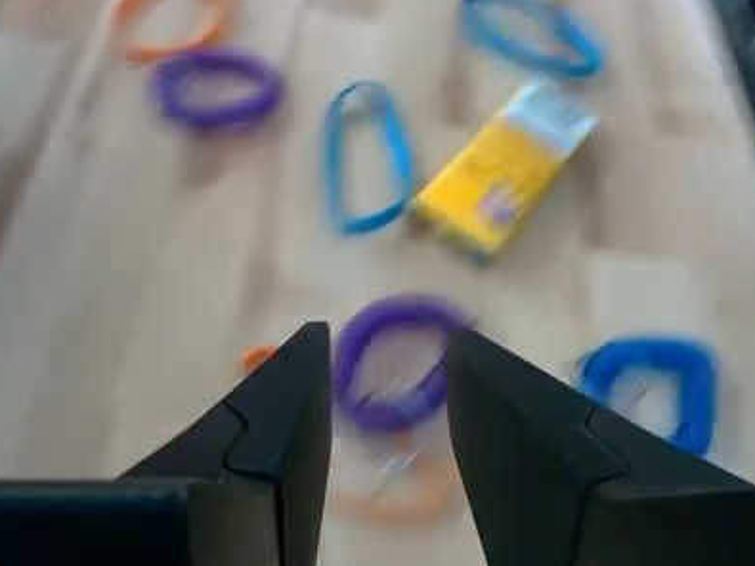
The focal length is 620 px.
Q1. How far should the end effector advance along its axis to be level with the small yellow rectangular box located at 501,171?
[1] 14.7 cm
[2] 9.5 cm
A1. [1] 14.7 cm

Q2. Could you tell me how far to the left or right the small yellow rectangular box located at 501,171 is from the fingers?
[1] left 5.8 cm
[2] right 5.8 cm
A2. [2] right 5.8 cm

